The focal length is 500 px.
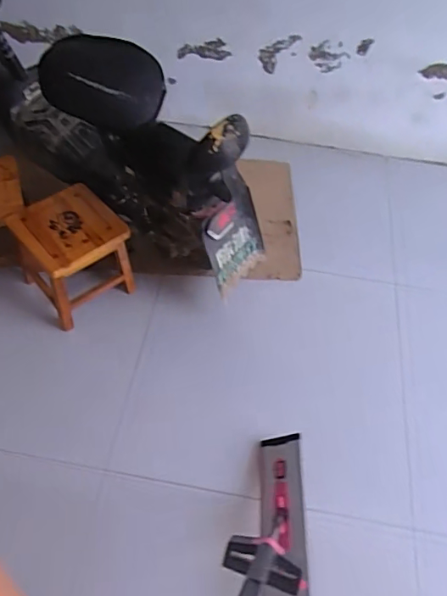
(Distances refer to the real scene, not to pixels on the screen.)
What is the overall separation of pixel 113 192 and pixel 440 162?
1437 millimetres

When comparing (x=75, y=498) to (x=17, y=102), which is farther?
(x=17, y=102)

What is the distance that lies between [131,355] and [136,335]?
0.277 ft

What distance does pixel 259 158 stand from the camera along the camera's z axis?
2073 mm

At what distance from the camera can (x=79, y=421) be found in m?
1.764

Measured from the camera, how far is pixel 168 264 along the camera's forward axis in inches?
64.28

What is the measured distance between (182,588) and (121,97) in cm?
111.4

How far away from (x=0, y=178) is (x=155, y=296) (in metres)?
0.625

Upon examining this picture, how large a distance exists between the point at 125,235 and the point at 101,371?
609 millimetres

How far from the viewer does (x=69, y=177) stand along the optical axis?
160.6cm

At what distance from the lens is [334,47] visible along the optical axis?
5.794 feet

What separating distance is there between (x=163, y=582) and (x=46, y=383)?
893 millimetres

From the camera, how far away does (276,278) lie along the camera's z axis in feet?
5.688

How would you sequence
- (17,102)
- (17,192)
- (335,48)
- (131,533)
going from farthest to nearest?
(335,48) → (17,102) → (17,192) → (131,533)

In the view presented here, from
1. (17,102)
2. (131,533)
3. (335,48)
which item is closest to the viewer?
(131,533)

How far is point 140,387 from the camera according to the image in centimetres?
179.8

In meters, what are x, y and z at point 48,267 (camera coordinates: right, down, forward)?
(-0.465, -0.082, 1.327)

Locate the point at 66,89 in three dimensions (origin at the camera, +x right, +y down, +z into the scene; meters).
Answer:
(-0.368, -0.489, 1.156)

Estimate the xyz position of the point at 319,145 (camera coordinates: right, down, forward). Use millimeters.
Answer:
(410, -656, 2150)

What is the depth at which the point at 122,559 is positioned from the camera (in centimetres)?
114.8

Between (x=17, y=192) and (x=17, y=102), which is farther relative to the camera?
(x=17, y=102)

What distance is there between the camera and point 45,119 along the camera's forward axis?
1.624 m

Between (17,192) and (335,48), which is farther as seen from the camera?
(335,48)
